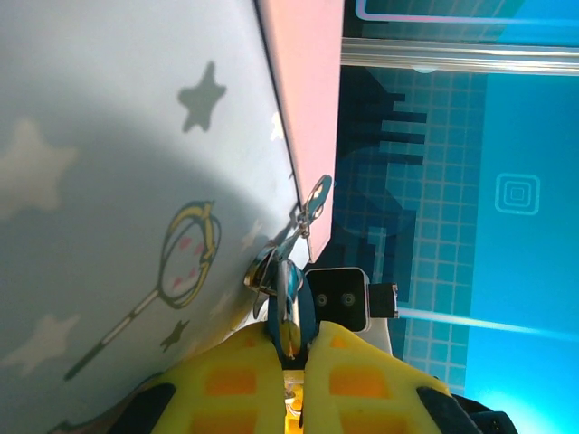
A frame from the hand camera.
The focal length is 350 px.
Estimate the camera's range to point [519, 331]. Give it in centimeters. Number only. 61.8
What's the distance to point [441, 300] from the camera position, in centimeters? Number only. 64.6
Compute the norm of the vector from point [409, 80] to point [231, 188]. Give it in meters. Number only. 0.737
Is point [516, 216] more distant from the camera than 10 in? Yes
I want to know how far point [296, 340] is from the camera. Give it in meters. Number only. 0.076
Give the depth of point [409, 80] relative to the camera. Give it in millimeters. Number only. 707
